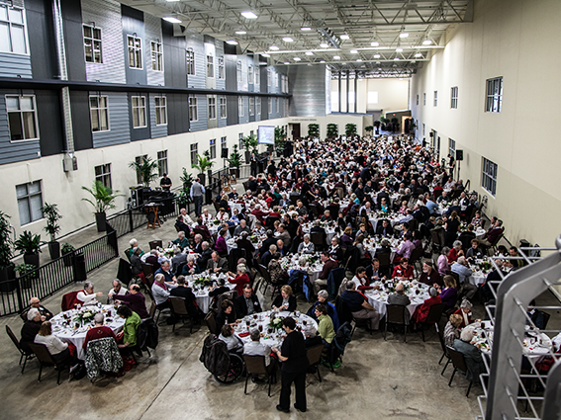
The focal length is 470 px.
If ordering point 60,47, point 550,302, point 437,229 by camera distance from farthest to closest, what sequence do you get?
1. point 60,47
2. point 437,229
3. point 550,302

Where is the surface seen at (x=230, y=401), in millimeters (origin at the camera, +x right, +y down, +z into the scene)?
(-834, 3180, 7806)

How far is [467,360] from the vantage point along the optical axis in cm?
748

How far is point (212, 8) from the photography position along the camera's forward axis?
75.1ft

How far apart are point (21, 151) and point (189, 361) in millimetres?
10798

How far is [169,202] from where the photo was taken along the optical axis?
805 inches

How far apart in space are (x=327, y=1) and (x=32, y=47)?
41.7 ft

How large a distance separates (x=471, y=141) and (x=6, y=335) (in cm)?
1982

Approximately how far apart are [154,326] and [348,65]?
184 ft

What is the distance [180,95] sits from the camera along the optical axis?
2776 centimetres

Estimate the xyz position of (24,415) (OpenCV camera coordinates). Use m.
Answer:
(-4.11, 3.30, 7.63)

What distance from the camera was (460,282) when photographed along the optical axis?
10684 millimetres

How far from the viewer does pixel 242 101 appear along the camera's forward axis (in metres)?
39.2

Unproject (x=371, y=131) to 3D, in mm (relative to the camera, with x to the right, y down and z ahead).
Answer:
(12281, -10536, 63085)

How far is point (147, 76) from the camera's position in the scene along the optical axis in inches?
941

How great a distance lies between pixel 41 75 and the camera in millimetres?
16518

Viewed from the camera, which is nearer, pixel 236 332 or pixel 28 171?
pixel 236 332

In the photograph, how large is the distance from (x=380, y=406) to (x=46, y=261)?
1223 centimetres

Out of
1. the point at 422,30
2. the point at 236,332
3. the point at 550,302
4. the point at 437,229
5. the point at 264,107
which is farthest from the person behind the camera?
the point at 264,107

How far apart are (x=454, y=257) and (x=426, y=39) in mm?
26491

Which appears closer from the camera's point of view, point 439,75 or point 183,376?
point 183,376

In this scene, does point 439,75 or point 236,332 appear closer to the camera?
point 236,332

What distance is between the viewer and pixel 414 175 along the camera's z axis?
20.8m
